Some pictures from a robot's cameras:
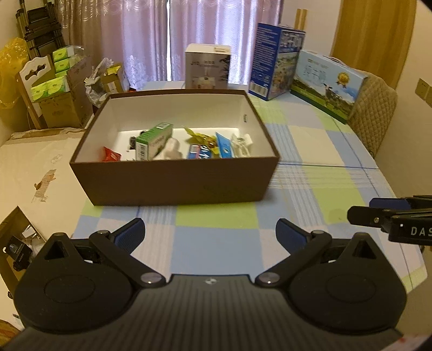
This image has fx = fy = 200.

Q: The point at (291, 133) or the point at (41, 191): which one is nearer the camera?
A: point at (291, 133)
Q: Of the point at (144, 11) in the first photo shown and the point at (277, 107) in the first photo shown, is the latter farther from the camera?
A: No
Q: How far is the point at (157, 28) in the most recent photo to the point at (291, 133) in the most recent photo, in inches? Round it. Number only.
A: 52
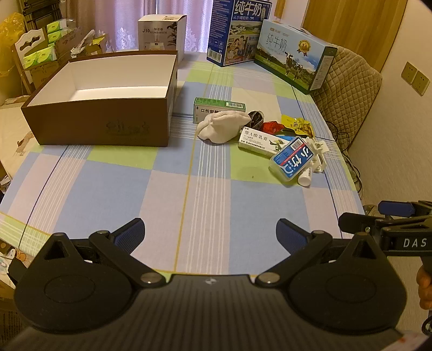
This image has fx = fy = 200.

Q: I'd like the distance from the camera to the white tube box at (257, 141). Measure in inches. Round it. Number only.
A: 15
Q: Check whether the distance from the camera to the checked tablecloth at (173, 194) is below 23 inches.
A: Yes
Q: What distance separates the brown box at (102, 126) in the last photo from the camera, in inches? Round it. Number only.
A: 13
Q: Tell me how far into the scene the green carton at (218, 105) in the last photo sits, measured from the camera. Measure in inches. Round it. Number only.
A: 16
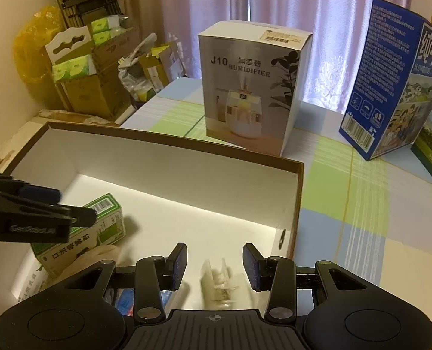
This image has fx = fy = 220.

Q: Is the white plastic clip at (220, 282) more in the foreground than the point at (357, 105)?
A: Yes
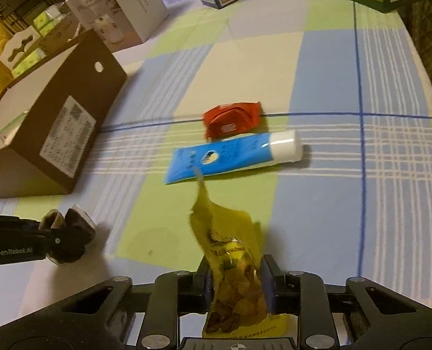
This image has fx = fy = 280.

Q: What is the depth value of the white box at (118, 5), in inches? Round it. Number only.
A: 18
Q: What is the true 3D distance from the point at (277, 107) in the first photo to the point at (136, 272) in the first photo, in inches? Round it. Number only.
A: 27
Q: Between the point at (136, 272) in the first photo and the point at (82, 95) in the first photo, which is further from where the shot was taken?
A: point at (82, 95) in the first photo
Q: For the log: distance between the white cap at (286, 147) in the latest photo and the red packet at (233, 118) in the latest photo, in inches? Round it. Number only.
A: 3
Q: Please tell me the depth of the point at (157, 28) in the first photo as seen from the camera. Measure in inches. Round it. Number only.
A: 47
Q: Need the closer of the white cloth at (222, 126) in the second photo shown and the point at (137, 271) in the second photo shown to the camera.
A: point at (137, 271) in the second photo shown
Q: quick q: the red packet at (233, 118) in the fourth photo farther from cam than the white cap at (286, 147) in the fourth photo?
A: Yes
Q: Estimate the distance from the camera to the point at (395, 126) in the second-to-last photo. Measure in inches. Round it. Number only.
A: 11
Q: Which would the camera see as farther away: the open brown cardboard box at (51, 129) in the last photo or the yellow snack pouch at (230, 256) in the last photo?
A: open brown cardboard box
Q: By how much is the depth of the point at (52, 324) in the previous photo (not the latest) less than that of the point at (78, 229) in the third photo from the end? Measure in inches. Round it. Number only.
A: 9
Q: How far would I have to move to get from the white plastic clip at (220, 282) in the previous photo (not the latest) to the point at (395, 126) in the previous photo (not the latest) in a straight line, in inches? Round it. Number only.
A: 14
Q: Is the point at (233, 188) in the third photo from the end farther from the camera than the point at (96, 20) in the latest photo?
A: No
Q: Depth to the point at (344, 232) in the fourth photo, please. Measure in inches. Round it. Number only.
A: 7
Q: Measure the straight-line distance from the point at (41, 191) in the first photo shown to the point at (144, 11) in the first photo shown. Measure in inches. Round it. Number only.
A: 54
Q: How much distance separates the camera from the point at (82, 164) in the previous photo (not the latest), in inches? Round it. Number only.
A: 12
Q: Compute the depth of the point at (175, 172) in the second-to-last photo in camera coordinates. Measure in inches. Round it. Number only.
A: 9
